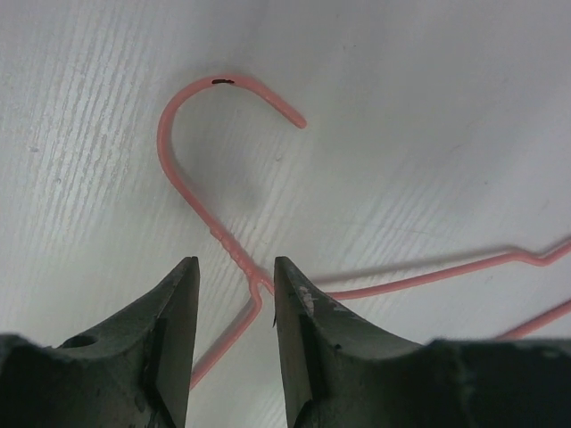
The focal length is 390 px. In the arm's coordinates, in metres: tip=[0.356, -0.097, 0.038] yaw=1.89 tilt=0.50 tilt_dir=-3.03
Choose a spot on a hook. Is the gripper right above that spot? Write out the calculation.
Hook: pixel (192, 90)
Spot straight below the gripper: (229, 233)
Offset right in the picture ≈ -0.014 m
Offset up in the picture ≈ 0.063 m
Picture right, in the arm's axes = (cos(yaw), sin(yaw)) = (cos(1.89), sin(1.89)) = (-0.314, 0.949)
Picture up, in the arm's axes = (-sin(yaw), cos(yaw)) = (-0.949, -0.314)
Move = offset right * picture right + offset up * picture up = -0.014 * (-0.314, 0.949) + 0.063 * (-0.949, -0.314) = (-0.055, -0.033) m
Target = tip + move = (0.356, -0.097) + (-0.055, -0.033) = (0.301, -0.130) m
Distance to move = sqrt((-0.055)^2 + (-0.033)^2) = 0.064 m
Lined up (within 0.02 m)? 0.064 >= 0.02, so no
